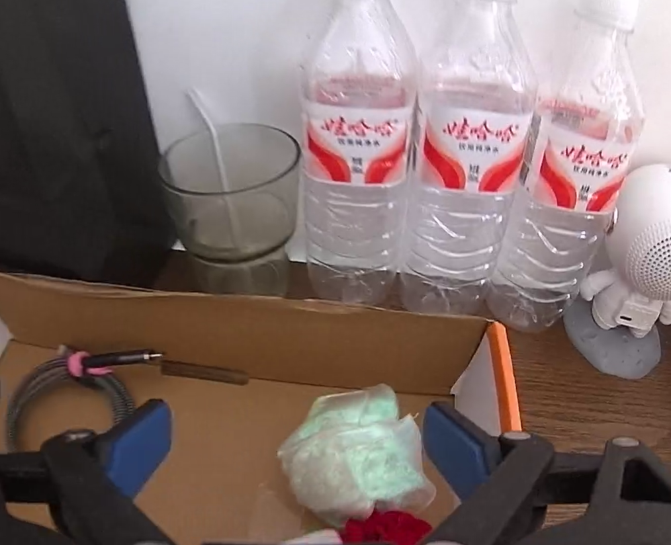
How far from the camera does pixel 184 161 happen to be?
0.990ft

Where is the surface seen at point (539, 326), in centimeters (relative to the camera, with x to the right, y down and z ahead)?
(14.2, 3.7, 32.6)

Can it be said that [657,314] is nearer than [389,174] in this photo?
No

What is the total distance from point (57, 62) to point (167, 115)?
11.0 centimetres

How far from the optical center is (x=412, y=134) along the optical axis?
0.256m

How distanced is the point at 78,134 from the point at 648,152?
34.6cm

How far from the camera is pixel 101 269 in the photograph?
0.918 feet

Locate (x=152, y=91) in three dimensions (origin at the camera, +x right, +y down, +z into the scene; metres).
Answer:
(-0.121, -0.123, 0.304)

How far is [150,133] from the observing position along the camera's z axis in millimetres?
319

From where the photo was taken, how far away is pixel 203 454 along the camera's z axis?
0.257 m

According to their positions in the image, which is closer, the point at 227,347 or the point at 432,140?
the point at 432,140

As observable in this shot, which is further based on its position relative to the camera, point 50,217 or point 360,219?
point 360,219

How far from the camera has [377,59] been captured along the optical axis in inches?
9.05

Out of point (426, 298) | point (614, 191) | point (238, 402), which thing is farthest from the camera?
point (426, 298)

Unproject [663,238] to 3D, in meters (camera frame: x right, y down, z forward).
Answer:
(0.189, -0.021, 0.241)

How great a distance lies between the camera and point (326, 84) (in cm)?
23.8

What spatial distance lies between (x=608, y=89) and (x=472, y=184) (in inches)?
3.62

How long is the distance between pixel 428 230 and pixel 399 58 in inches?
3.91

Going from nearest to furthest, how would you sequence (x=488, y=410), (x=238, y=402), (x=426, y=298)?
(x=488, y=410) < (x=238, y=402) < (x=426, y=298)

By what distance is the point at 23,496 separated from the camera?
0.073 m

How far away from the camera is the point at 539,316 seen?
320 millimetres

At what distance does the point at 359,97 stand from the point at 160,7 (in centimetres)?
14.2

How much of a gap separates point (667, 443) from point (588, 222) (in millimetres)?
157
